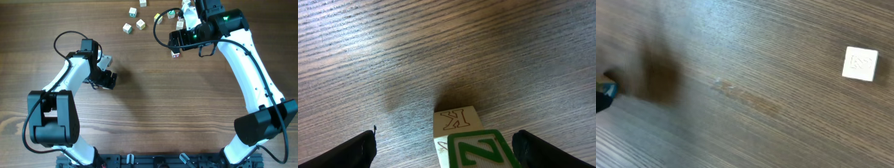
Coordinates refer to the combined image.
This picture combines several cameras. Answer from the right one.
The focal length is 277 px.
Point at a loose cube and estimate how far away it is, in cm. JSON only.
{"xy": [860, 62], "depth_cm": 27.6}
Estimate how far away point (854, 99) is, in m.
0.31
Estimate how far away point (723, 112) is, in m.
0.34
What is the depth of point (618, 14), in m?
0.38
